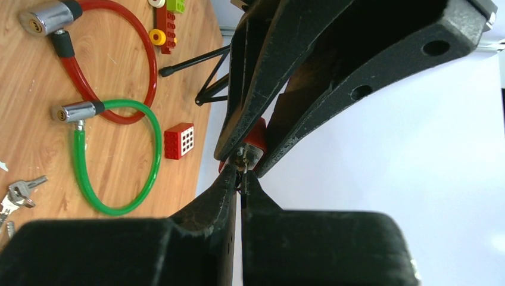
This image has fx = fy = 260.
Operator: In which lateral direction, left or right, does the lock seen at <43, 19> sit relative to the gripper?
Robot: left
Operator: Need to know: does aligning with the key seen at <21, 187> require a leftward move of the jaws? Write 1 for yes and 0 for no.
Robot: 1
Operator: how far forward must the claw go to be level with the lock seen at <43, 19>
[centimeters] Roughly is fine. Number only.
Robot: 16
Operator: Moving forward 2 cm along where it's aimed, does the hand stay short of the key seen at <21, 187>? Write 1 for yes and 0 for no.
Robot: 1
